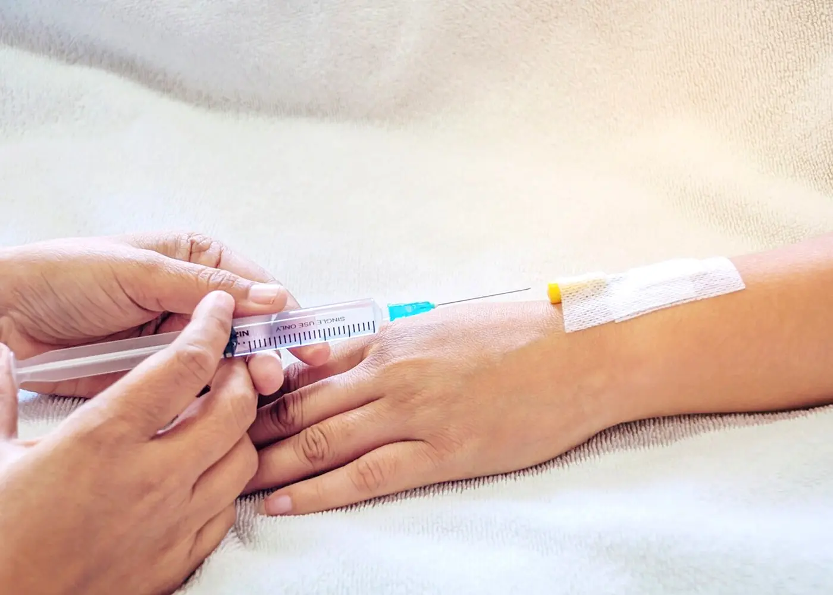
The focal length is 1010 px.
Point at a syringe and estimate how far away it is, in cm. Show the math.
Pixel: (237, 341)
Opposite edges: (16, 370), (516, 291)
Apparent size = sqrt((516 - 16)^2 + (370 - 291)^2) = 506 px
Real size: about 17.6 cm
Distance from the camera = focal length * real size / apparent size = 1010 * 17.6 / 506 = 35.1 cm
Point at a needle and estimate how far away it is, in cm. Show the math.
Pixel: (485, 297)
Opposite edges: (435, 304), (531, 287)
Apparent size = sqrt((531 - 435)^2 + (304 - 287)^2) = 97 px
Real size: about 3.6 cm
Distance from the camera = focal length * real size / apparent size = 1010 * 3.6 / 97 = 37.5 cm
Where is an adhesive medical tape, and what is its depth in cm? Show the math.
Pixel: (641, 290)
Opposite edges: (550, 300), (738, 273)
Apparent size = sqrt((738 - 550)^2 + (300 - 273)^2) = 190 px
Real size: about 6.6 cm
Distance from the camera = focal length * real size / apparent size = 1010 * 6.6 / 190 = 35.1 cm
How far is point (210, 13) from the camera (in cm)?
46.5
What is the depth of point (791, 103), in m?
0.42
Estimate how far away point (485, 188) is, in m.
0.44
